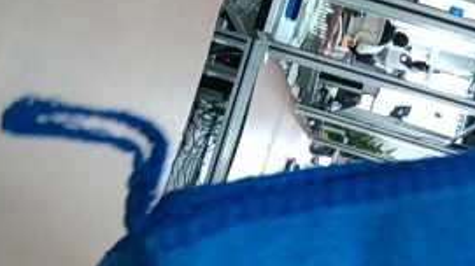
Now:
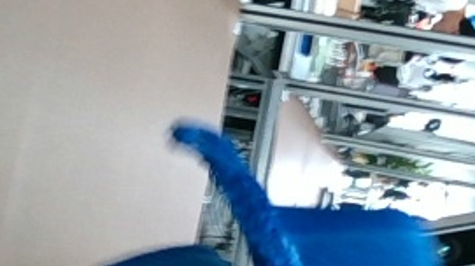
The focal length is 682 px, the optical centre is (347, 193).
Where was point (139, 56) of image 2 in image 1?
out of view
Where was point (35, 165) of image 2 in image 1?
[10, 85]
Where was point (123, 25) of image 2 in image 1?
out of view
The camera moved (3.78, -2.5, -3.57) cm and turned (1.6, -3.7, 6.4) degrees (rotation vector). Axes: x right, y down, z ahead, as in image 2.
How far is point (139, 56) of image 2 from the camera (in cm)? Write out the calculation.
Same point in image 1: out of view, so can't triangulate
Depth by eye ≈ 102.0 cm
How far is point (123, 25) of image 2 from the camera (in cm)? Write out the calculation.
Same point in image 1: out of view, so can't triangulate
Depth by eye ≈ 95.2 cm
